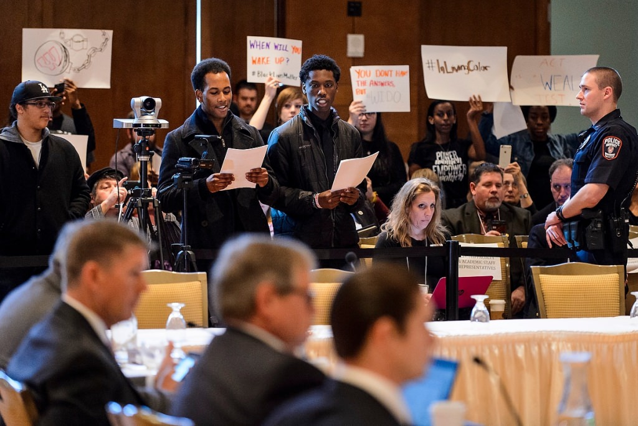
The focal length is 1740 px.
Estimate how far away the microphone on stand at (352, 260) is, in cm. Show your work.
Edges: (347, 252), (356, 270)
Real span ~ 8.3 cm
Span in the image = sqrt((356 - 347)**2 + (270 - 252)**2) = 20 px
Depth = focal length * real span / span in the image = 1740 * 8.3 / 20 = 722.1 cm
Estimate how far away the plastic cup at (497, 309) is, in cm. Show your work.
Edges: (497, 299), (497, 319)
Real span ~ 9.2 cm
Span in the image = 319 - 299 = 20 px
Depth = focal length * real span / span in the image = 1740 * 9.2 / 20 = 800.4 cm
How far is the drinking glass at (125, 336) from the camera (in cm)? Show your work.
Edges: (123, 321), (123, 363)
Real span ~ 14.7 cm
Span in the image = 363 - 321 = 42 px
Depth = focal length * real span / span in the image = 1740 * 14.7 / 42 = 609.0 cm
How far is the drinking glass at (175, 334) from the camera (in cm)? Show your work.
Edges: (176, 302), (176, 358)
Real span ~ 21.2 cm
Span in the image = 358 - 302 = 56 px
Depth = focal length * real span / span in the image = 1740 * 21.2 / 56 = 658.7 cm
